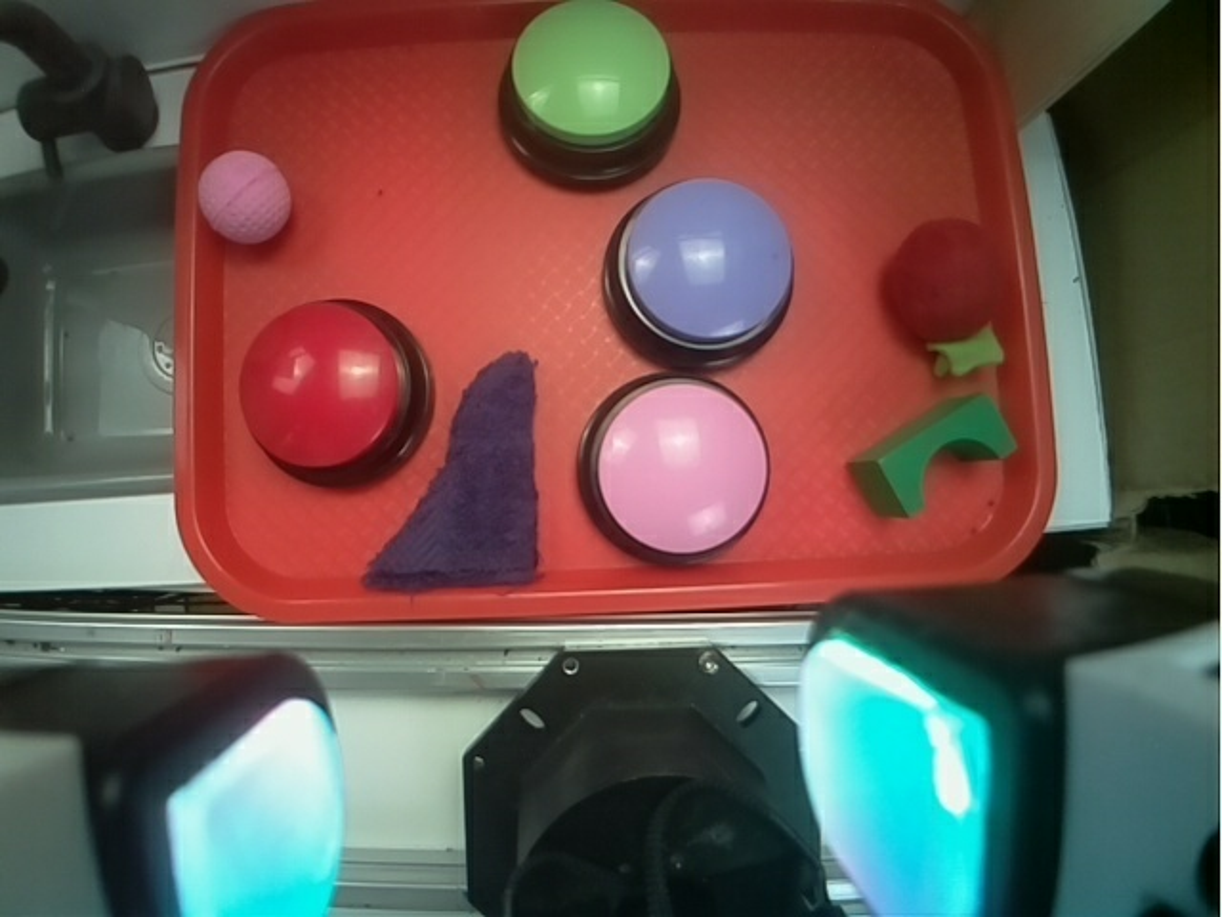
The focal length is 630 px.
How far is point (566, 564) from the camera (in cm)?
29.1
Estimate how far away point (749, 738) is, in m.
0.260
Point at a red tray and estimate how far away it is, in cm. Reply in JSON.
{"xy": [860, 113], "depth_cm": 30.6}
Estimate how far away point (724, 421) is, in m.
0.264
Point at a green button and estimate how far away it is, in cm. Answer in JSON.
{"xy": [592, 62], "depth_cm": 27.3}
